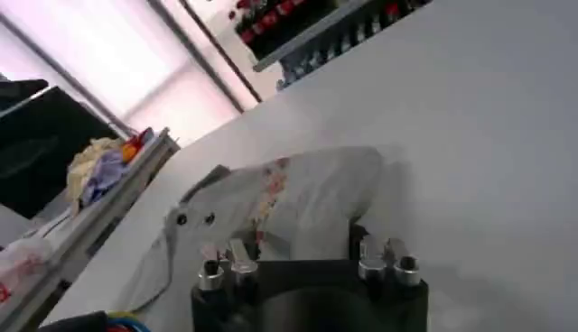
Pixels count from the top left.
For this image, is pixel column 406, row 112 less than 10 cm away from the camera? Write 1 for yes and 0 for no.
0
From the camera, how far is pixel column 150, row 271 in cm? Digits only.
33.8
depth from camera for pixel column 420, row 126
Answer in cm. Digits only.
26.2
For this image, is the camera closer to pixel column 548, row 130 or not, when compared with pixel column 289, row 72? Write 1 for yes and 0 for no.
1
